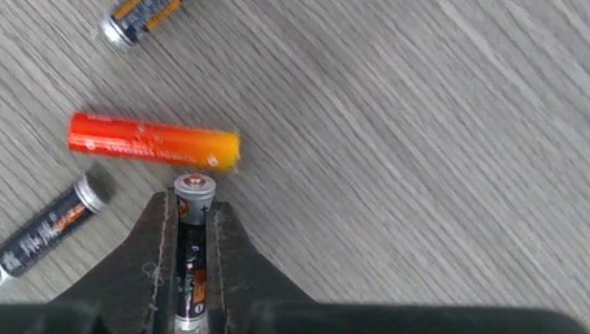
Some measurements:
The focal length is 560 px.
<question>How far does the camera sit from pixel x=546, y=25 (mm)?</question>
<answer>153 mm</answer>
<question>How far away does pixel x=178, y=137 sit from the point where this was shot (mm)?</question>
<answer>137 mm</answer>
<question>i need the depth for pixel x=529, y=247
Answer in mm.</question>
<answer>165 mm</answer>
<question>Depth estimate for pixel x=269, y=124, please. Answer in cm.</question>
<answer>14.9 cm</answer>
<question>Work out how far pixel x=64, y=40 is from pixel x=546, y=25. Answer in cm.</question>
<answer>12.4 cm</answer>
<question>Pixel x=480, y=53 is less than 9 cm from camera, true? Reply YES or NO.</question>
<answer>NO</answer>
